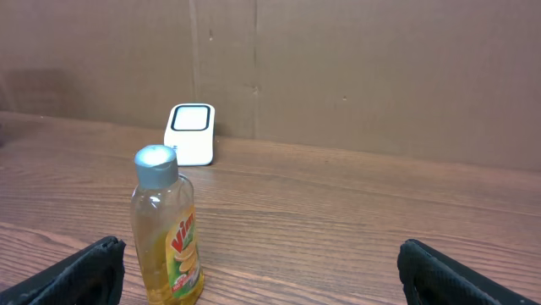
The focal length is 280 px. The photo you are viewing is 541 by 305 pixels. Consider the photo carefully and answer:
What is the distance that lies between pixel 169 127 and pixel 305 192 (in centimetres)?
28.3

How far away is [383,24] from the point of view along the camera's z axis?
50.6 cm

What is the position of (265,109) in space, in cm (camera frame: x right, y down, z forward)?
(-0.5, -9.4, 62.3)

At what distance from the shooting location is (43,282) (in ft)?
0.21

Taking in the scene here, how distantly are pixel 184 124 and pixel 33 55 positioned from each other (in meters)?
0.53

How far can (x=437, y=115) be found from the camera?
548 mm

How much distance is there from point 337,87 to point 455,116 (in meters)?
0.24

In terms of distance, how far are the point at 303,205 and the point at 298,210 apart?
0.65 inches

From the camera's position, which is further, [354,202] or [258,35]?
[258,35]

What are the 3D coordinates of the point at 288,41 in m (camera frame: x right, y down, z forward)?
(0.042, -0.221, 0.554)

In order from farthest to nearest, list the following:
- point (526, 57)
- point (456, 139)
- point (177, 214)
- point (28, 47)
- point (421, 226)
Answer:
point (28, 47) → point (456, 139) → point (526, 57) → point (421, 226) → point (177, 214)

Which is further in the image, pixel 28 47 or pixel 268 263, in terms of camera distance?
pixel 28 47

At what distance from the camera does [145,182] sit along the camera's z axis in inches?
8.24

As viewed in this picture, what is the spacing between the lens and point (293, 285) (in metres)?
0.30

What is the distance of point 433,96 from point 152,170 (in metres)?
0.54

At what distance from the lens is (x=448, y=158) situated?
0.58 metres

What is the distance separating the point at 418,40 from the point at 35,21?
875 millimetres

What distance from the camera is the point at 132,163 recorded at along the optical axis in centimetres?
52.8

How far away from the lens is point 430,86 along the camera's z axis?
0.53 metres

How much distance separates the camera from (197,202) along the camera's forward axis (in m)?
0.42

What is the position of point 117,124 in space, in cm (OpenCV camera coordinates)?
(-39.5, -7.0, 71.8)

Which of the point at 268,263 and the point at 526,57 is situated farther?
the point at 526,57

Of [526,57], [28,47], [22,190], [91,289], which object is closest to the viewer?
[91,289]
